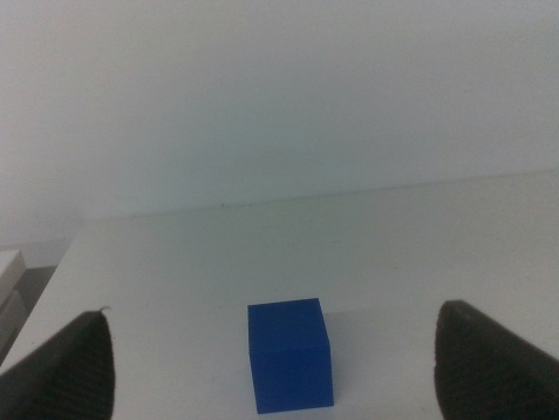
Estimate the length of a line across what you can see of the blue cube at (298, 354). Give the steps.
True size: about 4.7 cm
Edges: (251, 360), (329, 351)
Size in pixels = sqrt((329 - 251)^2 + (360 - 351)^2) = 79 px
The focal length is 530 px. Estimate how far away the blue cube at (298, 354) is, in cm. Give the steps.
Distance from the camera = focal length * true size / size in pixels = 530 * 4.7 / 79 = 31.5 cm
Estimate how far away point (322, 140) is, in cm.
62.1
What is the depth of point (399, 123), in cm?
61.5
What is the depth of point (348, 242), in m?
0.540
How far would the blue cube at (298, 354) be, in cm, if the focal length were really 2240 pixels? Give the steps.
Distance from the camera = focal length * true size / size in pixels = 2240 * 4.7 / 79 = 133.3 cm
